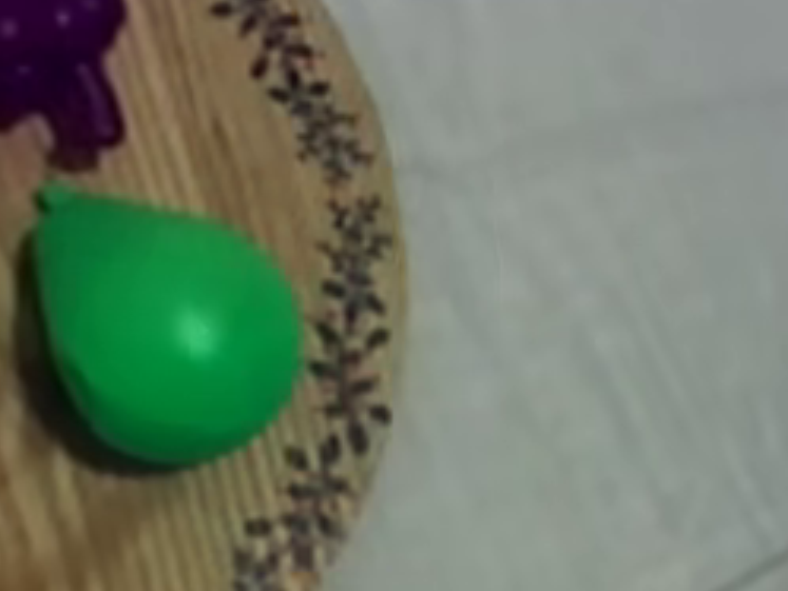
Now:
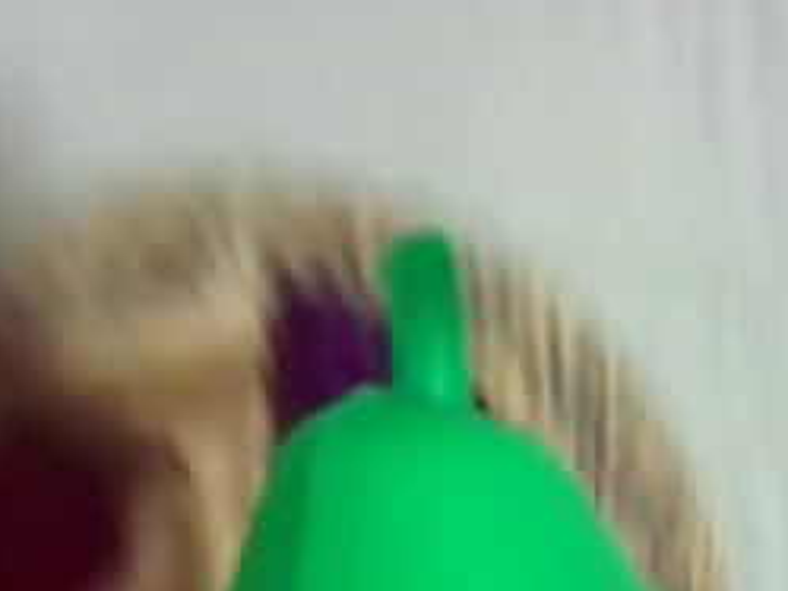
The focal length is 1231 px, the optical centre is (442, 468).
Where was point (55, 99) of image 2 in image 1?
out of view
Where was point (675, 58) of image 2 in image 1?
out of view
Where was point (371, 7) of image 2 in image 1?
out of view
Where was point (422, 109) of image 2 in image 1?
out of view
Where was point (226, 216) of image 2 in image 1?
out of view
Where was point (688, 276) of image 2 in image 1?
out of view
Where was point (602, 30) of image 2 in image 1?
out of view
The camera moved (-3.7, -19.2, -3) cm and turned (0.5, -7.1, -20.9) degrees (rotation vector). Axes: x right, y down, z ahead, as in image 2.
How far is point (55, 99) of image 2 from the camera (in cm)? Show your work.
Match in image 1: out of view, so can't triangulate
Estimated depth ≈ 34.7 cm
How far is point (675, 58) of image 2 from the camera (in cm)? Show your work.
Match in image 1: out of view, so can't triangulate
Estimated depth ≈ 42.3 cm
